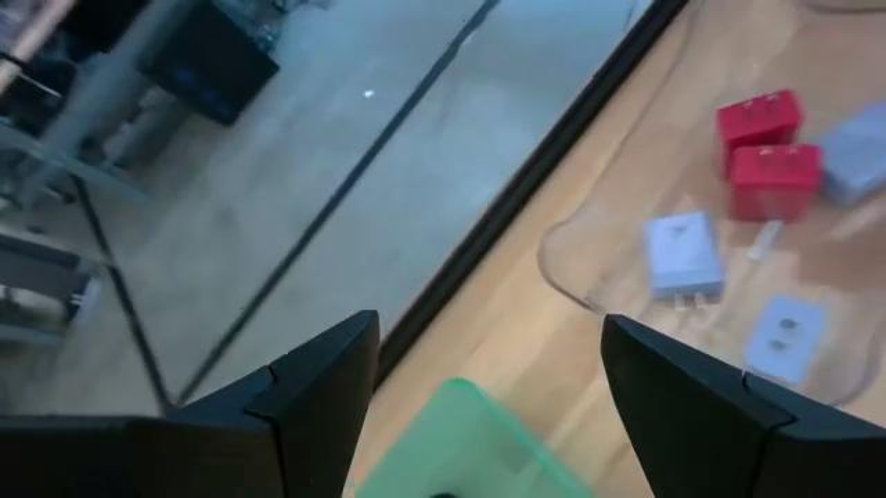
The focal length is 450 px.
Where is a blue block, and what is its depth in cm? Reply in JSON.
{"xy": [687, 274], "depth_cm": 30.9}
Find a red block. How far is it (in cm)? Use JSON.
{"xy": [773, 172], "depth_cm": 28.3}
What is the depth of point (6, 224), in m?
3.539
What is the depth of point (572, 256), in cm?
38.8
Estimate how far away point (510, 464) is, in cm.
34.7
